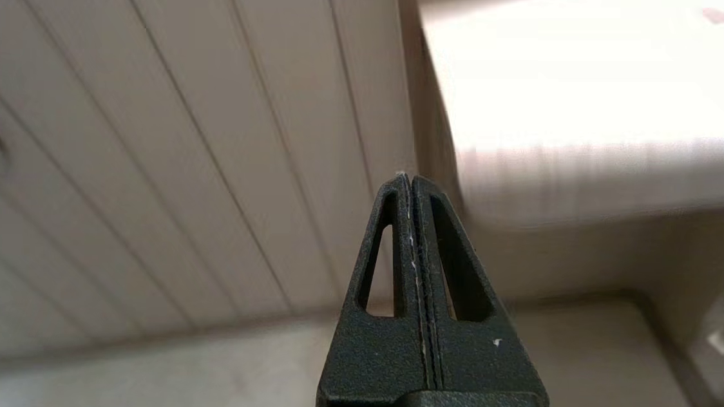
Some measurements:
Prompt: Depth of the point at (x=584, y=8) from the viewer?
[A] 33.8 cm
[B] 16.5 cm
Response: A

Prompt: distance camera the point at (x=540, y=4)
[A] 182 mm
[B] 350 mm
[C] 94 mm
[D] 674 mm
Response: B

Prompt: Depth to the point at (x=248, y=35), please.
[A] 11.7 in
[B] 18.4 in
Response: B

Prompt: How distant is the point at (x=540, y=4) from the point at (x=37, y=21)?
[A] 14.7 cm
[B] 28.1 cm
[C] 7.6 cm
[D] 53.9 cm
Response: D

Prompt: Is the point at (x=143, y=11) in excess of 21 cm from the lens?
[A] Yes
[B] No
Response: A

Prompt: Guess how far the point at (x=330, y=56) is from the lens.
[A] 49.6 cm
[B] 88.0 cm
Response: A

